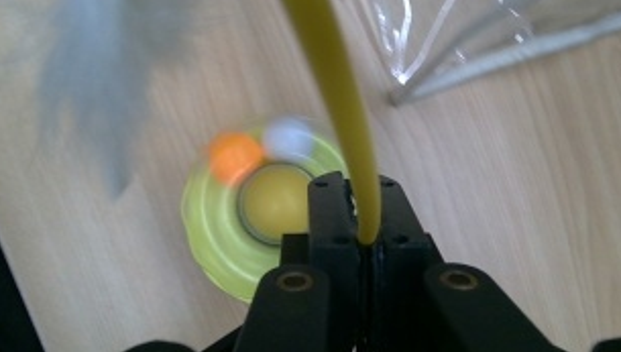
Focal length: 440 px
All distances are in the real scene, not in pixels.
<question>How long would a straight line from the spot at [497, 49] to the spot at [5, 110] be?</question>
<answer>30.4 centimeters.</answer>
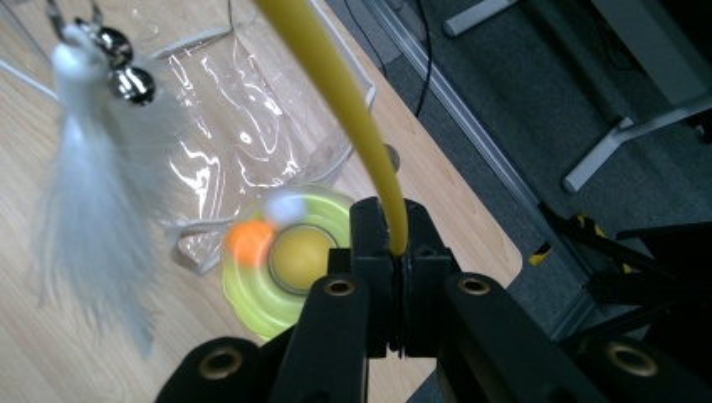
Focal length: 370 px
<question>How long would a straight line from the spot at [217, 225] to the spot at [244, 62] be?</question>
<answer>21.4 centimeters.</answer>
